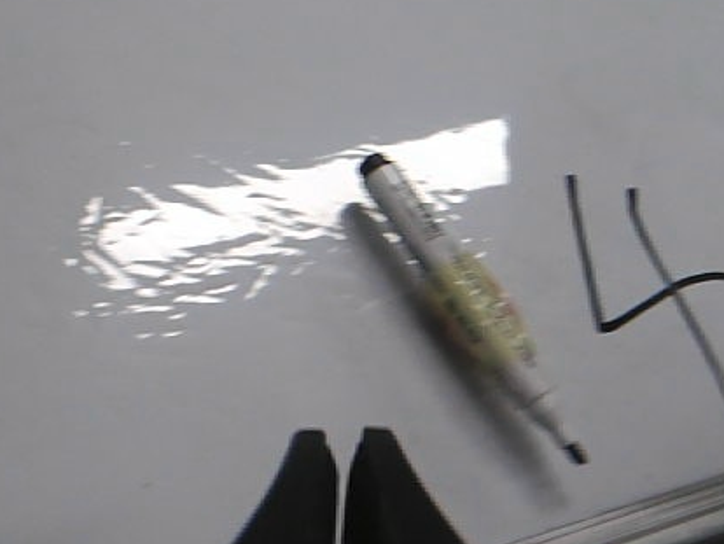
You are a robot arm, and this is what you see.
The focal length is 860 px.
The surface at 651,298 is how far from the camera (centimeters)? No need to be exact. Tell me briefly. Approximately 35 centimeters.
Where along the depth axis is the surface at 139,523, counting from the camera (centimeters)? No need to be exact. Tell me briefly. 28 centimeters, roughly.
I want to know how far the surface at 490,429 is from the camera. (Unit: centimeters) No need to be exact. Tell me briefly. Roughly 31 centimeters.
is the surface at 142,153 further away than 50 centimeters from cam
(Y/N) N
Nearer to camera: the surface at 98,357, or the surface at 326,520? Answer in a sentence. That would be the surface at 326,520.
